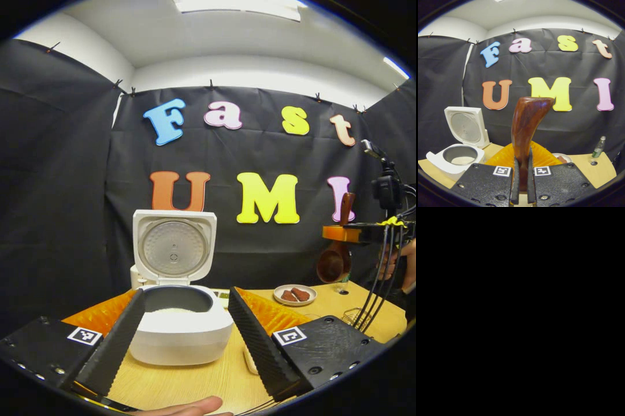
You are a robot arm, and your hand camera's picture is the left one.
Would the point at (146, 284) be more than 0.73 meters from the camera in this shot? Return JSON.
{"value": false}
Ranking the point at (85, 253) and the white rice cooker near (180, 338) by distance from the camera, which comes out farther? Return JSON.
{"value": "point at (85, 253)"}
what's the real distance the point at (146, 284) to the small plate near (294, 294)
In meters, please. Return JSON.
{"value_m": 0.588}
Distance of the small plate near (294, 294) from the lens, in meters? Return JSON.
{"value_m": 0.623}
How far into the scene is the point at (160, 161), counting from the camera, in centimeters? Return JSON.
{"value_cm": 92.7}
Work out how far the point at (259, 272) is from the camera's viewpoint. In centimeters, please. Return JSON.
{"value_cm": 85.3}
